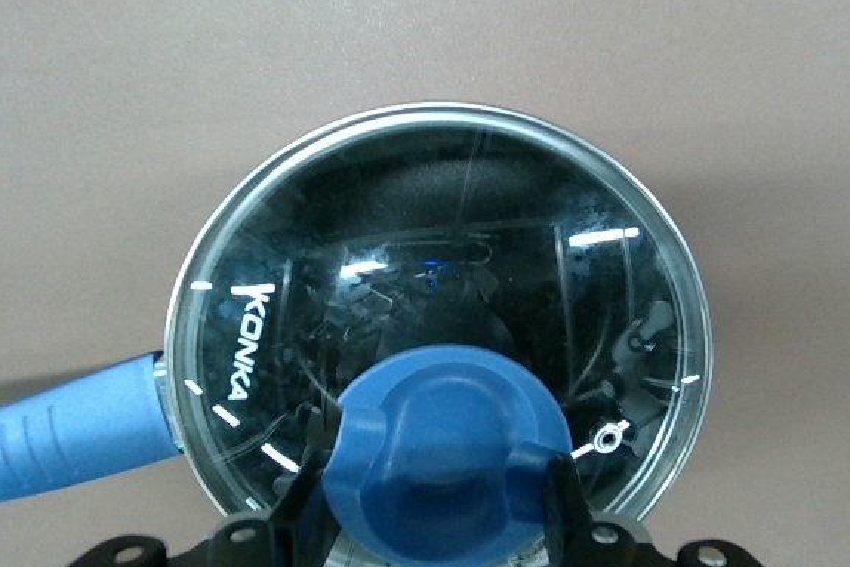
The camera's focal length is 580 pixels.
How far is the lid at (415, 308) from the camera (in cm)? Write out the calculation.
Actual size ~ 16.8 cm
Edges: (171, 305), (707, 313)
Apparent size = sqrt((707 - 171)**2 + (313 - 305)**2) = 536 px
Depth = focal length * actual size / apparent size = 580 * 16.8 / 536 = 18.2 cm
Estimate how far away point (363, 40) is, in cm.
24.0
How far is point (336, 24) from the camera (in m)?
0.238
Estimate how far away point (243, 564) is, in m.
0.102
